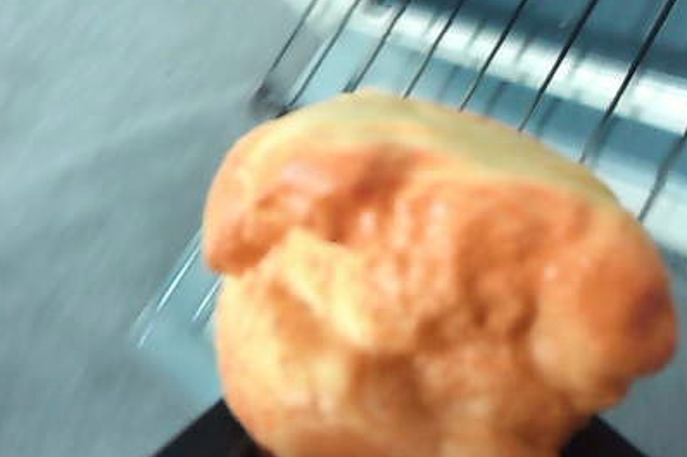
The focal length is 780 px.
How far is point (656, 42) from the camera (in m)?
0.284
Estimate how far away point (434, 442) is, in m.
0.076
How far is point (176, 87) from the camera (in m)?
0.460
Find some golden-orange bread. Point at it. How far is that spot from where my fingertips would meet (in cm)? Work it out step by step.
Where the fingertips would meet: pixel (398, 368), depth ≈ 12.3 cm
Golden-orange bread: pixel (441, 295), depth ≈ 7.6 cm
Ahead = object depth - fingertip depth = 7.6 - 12.3 = -4.7 cm
Right of the fingertips ≈ 0.4 cm
Down from the fingertips ≈ -1.9 cm
Distance = sqrt(ahead^2 + right^2 + down^2) = sqrt((-4.7)^2 + 0.4^2 + (-1.9)^2) = 5.1 cm
